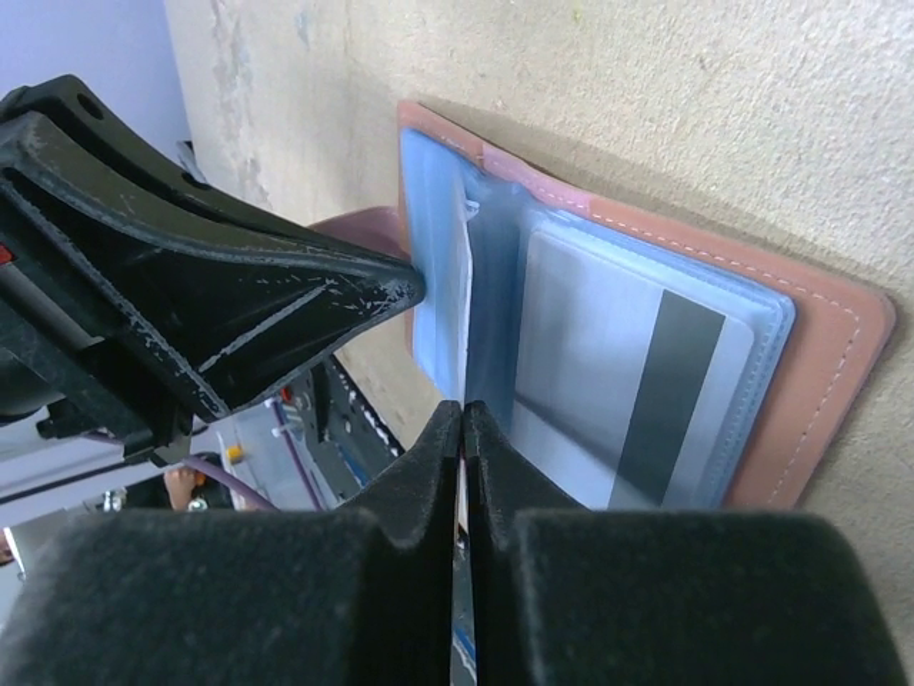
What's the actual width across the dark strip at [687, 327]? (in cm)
~1.3 cm
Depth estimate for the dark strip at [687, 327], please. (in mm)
~113 mm
